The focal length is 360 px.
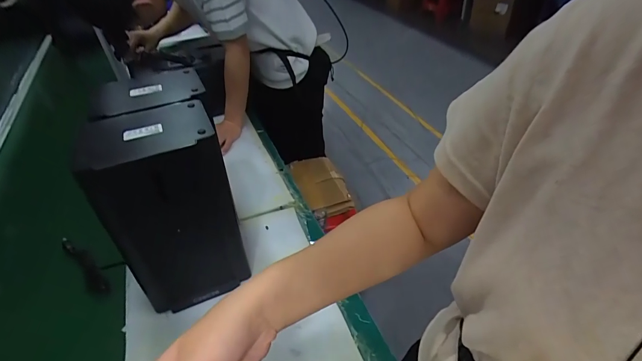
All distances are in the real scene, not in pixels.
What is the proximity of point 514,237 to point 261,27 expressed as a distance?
102.9 centimetres

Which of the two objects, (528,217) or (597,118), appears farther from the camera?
(528,217)

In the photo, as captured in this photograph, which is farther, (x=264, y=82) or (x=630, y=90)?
(x=264, y=82)

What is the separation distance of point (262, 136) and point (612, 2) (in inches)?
40.99

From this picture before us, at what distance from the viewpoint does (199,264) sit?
63.5 cm

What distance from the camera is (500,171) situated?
25.6cm

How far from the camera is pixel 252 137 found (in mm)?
1129

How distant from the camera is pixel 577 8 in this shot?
0.203 metres

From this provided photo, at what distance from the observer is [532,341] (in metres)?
0.239

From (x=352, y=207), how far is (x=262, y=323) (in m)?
0.955

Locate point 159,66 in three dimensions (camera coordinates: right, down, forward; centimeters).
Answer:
(-50.8, -35.8, 111.6)

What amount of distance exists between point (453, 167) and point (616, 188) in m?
0.110

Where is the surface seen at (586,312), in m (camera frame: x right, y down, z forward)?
(0.153, 0.076, 0.204)

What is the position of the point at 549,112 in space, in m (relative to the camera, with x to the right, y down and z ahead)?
(0.134, -0.040, 0.208)

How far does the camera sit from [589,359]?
210 millimetres

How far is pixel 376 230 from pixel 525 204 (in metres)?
0.155

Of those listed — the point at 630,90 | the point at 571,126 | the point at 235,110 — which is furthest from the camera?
the point at 235,110

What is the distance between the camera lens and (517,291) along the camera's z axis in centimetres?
24.3

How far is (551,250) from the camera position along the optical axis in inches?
8.41

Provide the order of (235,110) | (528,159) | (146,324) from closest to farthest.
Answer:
(528,159) < (146,324) < (235,110)

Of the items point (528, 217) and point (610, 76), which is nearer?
point (610, 76)

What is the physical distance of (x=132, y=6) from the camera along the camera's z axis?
0.934 meters

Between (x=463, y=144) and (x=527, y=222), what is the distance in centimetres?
7.9
